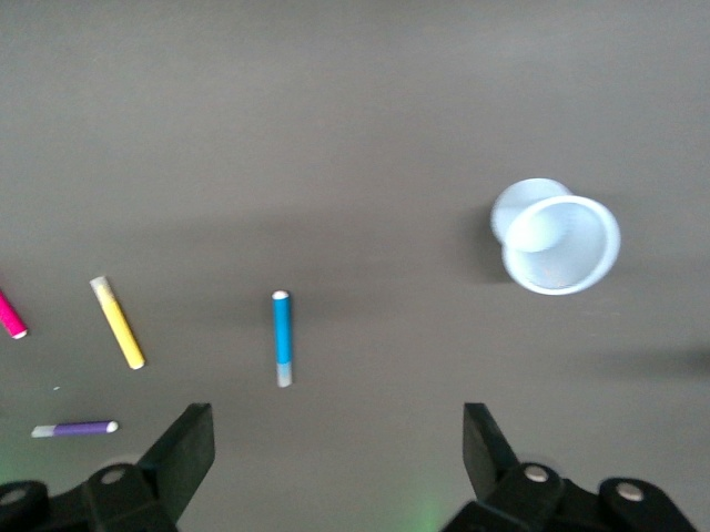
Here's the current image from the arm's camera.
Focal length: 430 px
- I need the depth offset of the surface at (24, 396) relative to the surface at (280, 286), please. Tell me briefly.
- The surface at (24, 396) sits deeper in the scene than the surface at (280, 286), by 105 mm.
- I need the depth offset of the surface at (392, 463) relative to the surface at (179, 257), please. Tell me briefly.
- The surface at (392, 463) sits deeper in the scene than the surface at (179, 257), by 89 mm.
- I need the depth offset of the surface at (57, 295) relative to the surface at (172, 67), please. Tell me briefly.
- The surface at (57, 295) sits deeper in the scene than the surface at (172, 67), by 116 mm.
